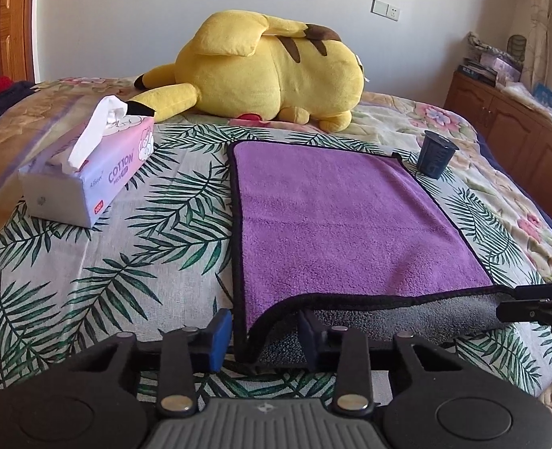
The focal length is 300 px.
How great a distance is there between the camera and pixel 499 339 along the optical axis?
0.205 m

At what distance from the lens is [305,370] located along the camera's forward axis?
0.559ft

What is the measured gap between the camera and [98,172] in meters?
0.223

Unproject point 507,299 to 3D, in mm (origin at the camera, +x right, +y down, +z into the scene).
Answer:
(235, 70, 226)

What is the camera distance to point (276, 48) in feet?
1.665

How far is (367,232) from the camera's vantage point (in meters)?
0.290

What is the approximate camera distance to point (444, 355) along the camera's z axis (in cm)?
7.5

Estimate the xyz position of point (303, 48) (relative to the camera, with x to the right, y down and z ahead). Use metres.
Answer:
(0.057, -0.350, 0.515)

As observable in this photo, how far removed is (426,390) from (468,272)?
27.3 cm

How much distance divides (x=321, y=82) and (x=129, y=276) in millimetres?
501

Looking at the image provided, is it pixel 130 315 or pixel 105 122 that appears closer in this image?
pixel 130 315

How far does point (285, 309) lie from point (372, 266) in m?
0.125

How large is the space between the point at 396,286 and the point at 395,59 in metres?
1.672

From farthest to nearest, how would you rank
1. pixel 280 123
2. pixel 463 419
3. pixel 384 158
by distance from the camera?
pixel 280 123, pixel 384 158, pixel 463 419

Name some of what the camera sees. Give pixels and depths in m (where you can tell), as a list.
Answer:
- yellow plush toy [272, 77]: 0.512 m
- palm-leaf cloth [104, 273]: 0.198 m
- wooden cabinet [512, 129]
- purple towel [344, 217]: 0.300 m
- tissue box [92, 169]: 0.215 m

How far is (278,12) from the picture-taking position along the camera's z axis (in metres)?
1.228

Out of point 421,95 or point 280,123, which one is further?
point 421,95

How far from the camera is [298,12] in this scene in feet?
4.058
